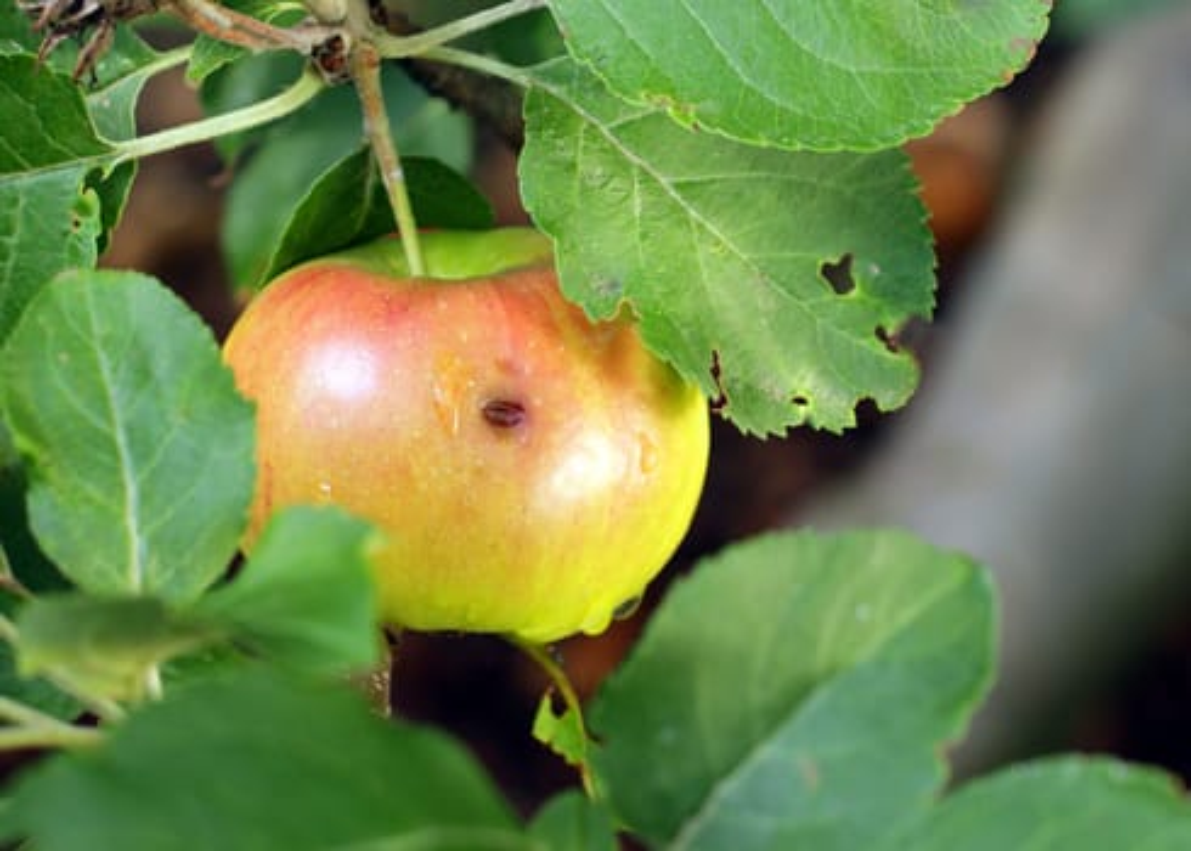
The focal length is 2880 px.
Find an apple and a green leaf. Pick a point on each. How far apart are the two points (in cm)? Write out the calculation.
Apple: pixel (472, 434), depth ≈ 39.8 cm
Green leaf: pixel (730, 254), depth ≈ 40.8 cm
Gap across the image ≈ 4.4 cm
Depth gap = 40.8 - 39.8 = 1.0 cm
Straight-line distance = √(gap across the image² + depth gap²) = √(4.4² + 1.0²) = 4.5 cm
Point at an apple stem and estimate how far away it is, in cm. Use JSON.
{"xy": [387, 151], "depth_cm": 41.7}
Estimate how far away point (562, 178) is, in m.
0.404
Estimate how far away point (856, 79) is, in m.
0.384
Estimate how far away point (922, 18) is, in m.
0.386
